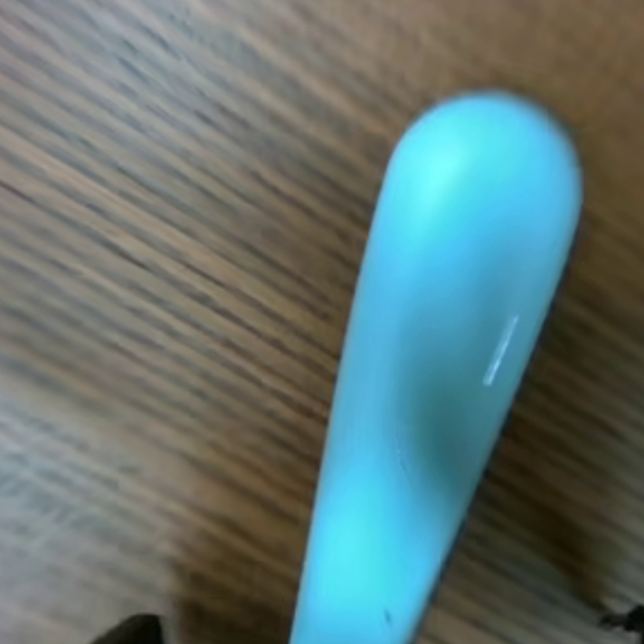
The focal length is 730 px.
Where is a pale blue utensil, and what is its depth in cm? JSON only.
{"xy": [477, 211], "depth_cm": 8.6}
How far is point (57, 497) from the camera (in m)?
0.104
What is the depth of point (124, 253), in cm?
9.5
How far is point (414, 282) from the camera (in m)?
0.088
